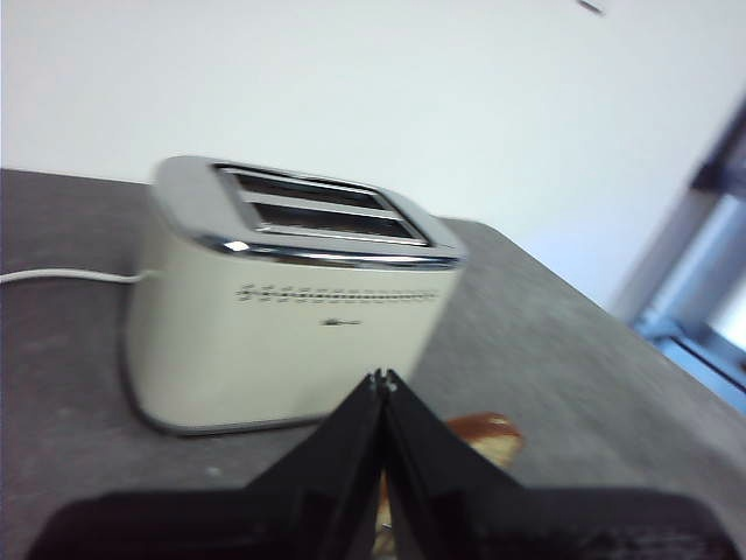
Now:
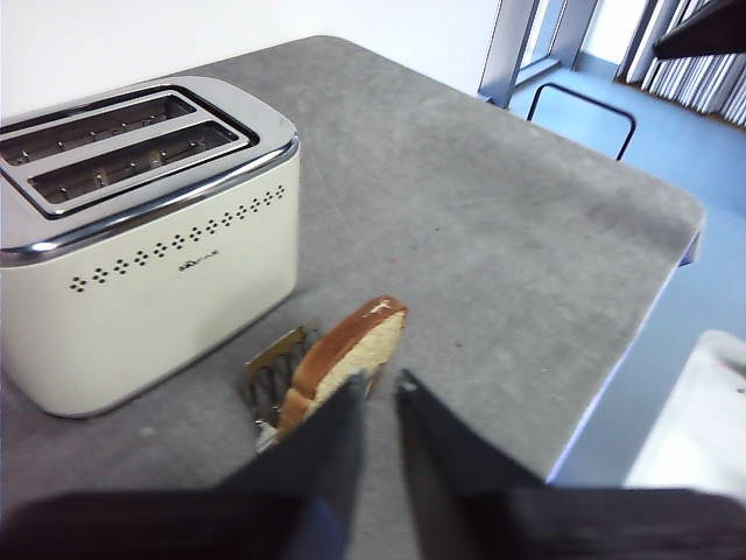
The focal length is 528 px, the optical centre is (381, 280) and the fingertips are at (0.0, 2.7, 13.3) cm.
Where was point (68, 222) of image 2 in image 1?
[265, 238]
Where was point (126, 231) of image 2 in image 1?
[303, 265]
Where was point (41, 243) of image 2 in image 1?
[239, 242]
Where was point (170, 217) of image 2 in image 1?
[341, 270]
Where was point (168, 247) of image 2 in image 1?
[326, 297]
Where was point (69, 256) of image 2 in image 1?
[251, 263]
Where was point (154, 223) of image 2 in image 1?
[327, 269]
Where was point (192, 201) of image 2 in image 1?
[363, 266]
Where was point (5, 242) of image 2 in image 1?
[217, 230]
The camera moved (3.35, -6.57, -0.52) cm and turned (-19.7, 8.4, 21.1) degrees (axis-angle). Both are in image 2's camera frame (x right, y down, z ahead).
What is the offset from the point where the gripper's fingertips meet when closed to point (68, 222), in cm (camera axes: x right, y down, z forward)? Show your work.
Same point in image 1: (265, 238)
Lens distortion: small
Corrected for the turn = (265, 238) rotated by (19.7, -8.4, -21.1) degrees = (124, 108)
Disparity in y = 108 - 222 = -114 px
Pixels from centre = 108 - 280 = -172 px
Depth = (focal length * move down - pixels from centre * move ahead) / disparity = (528 * (-6.57) - (-172) * (-0.52)) / (-114) = (-3468.96 - 89.44) / (-114) = -3558.4 / (-114) = 31.2 cm
Right of the camera = (x - centre x) * depth / focal length = (68 - 381) * 31.2 / 528 = -18.5 cm
Down from the camera = (y - centre y) * depth / focal length = (222 - 280) * 31.2 / 528 = -3.4 cm
From the fingertips = (right, down, depth) - fingertips = (-18.5, -3.4, 31.2) - (0.0, 2.7, 13.3) = (-18.5, -6.1, 17.9) cm
Between the fingers? no
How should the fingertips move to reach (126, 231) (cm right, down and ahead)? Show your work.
Same point in image 1: (303, 265)
Lens distortion: small
Corrected for the turn = (303, 265) rotated by (19.7, -8.4, -21.1) degrees = (179, 123)
Disparity in y = 123 - 231 = -108 px
Pixels from centre = 123 - 280 = -157 px
Depth = (focal length * move down - pixels from centre * move ahead) / disparity = (528 * (-6.57) - (-157) * (-0.52)) / (-108) = (-3468.96 - 81.64) / (-108) = -3550.6 / (-108) = 32.9 cm
Right of the camera = (x - centre x) * depth / focal length = (126 - 381) * 32.9 / 528 = -15.9 cm
Down from the camera = (y - centre y) * depth / focal length = (231 - 280) * 32.9 / 528 = -3.1 cm
From the fingertips = (right, down, depth) - fingertips = (-15.9, -3.1, 32.9) - (0.0, 2.7, 13.3) = (-15.9, -5.8, 19.6) cm
Between the fingers? no
